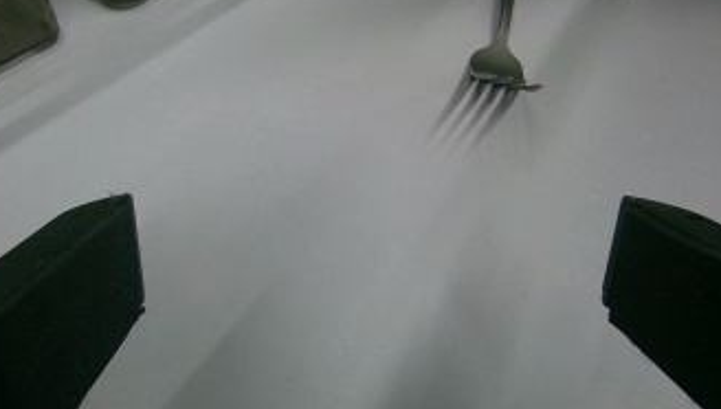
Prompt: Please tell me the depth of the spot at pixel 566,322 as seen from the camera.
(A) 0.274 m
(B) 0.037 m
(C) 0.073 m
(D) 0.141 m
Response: D

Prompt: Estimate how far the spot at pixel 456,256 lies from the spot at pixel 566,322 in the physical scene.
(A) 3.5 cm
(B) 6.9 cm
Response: A

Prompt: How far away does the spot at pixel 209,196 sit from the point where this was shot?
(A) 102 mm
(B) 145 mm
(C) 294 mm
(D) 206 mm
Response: B

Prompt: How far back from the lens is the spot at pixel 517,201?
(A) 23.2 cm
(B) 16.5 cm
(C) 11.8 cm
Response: B

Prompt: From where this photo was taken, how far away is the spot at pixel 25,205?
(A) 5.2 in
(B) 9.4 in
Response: A

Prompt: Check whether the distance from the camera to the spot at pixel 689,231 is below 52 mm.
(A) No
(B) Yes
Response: A

